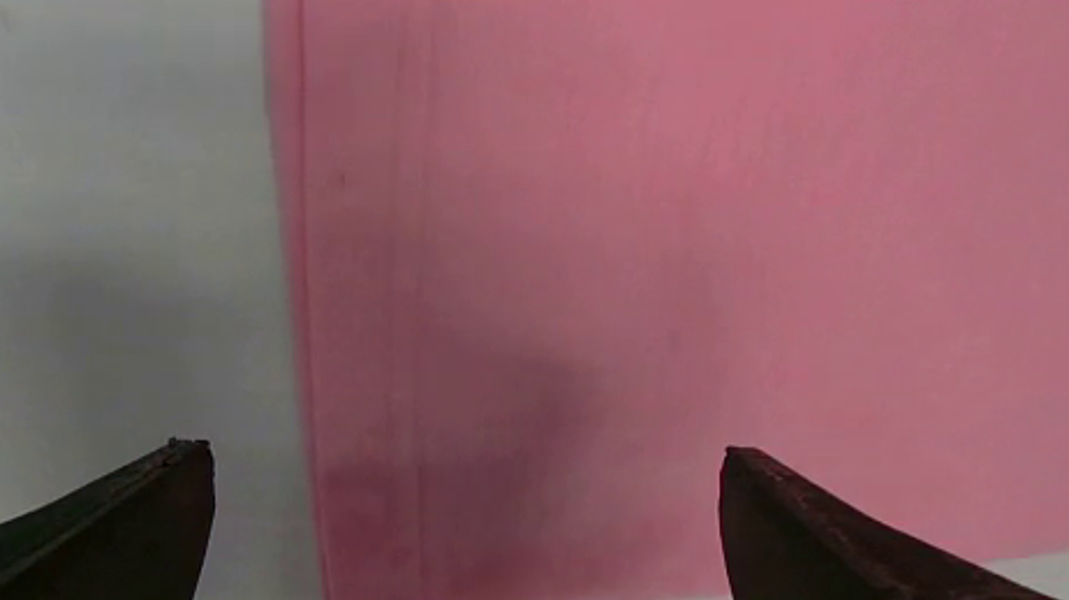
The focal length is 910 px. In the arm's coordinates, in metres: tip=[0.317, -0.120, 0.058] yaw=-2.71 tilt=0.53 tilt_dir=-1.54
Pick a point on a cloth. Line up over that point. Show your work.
Cloth: at (813, 133)
Where the gripper would land: (422, 359)
Error right in the image ≈ 0.081 m
Error up in the image ≈ 0.045 m
Image right, in the arm's axes = (cos(yaw), sin(yaw)) = (cos(-2.71), sin(-2.71)) = (-0.908, -0.418)
Image up, in the arm's axes = (-sin(yaw), cos(yaw)) = (0.418, -0.908)
Move = error right · image right + error up · image up = 0.081 · (-0.908, -0.418) + 0.045 · (0.418, -0.908) = (-0.055, -0.075) m
Goal = tip + move = (0.317, -0.120) + (-0.055, -0.075) = (0.262, -0.195) m
Length of the move = √((-0.055)² + (-0.075)²) = 0.093 m
Lined up before moving (within 0.02 m)? 0.093 ≥ 0.02, so no
